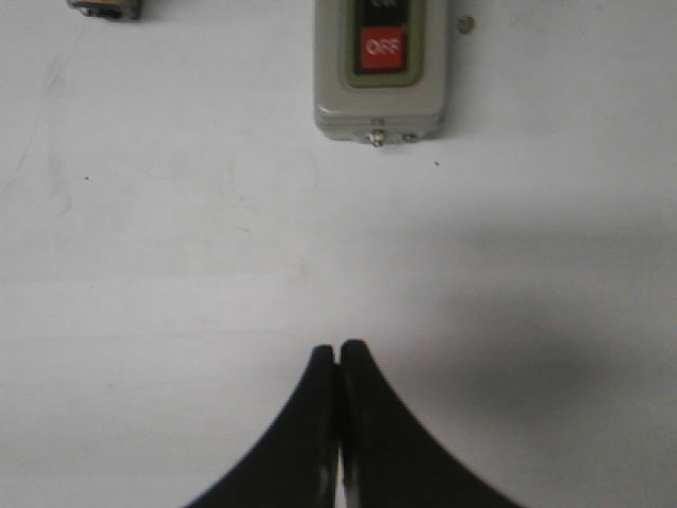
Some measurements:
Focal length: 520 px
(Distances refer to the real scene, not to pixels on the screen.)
| spatial distance the spot at pixel (657,129) to the spot at pixel (602,384) | 134 mm |
| line length the spot at pixel (378,120) to the spot at pixel (351,268) | 81 mm |
| sensor-to-spot at pixel (378,120) distance | 230 mm |
